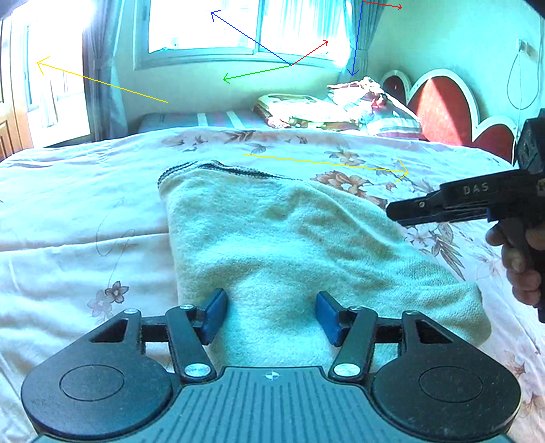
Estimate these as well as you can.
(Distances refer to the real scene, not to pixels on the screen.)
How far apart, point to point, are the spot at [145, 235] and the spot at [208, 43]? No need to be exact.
Roughly 1.9 metres.
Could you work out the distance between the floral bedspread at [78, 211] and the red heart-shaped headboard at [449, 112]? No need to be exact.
They're about 2.0 metres apart.
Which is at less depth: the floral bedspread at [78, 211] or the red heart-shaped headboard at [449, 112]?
That's the floral bedspread.
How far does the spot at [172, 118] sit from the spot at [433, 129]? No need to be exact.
Looks like 1.8 metres.
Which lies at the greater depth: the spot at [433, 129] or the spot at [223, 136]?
The spot at [433, 129] is the farther one.
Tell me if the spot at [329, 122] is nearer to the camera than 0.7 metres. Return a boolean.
False
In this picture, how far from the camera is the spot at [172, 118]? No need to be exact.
Its depth is about 1.5 metres.
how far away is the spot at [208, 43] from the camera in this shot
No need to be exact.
Roughly 1.5 metres.
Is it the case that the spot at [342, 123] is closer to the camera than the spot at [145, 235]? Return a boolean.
False
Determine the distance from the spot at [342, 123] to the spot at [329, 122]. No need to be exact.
Straight line: 0.1 metres.
